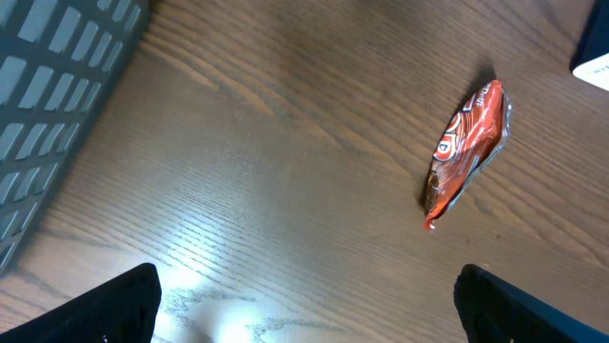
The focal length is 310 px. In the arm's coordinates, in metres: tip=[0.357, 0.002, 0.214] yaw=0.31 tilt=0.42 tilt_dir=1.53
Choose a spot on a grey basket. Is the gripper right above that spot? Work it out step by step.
Grey basket: pixel (68, 38)
Where the gripper would land: (272, 190)
Error right in the picture ≈ -0.125 m
Error up in the picture ≈ 0.105 m
Picture right, in the arm's axes = (cos(yaw), sin(yaw)) = (cos(0.31), sin(0.31)) = (0.952, 0.305)
Picture up, in the arm's axes = (-sin(yaw), cos(yaw)) = (-0.305, 0.952)
Move = error right · picture right + error up · picture up = -0.125 · (0.952, 0.305) + 0.105 · (-0.305, 0.952) = (-0.151, 0.062) m
Goal = tip + move = (0.357, 0.002) + (-0.151, 0.062) = (0.206, 0.064) m
Length of the move = √((-0.151)² + 0.062²) = 0.163 m
Lined up (within 0.02 m)? 0.163 ≥ 0.02, so no
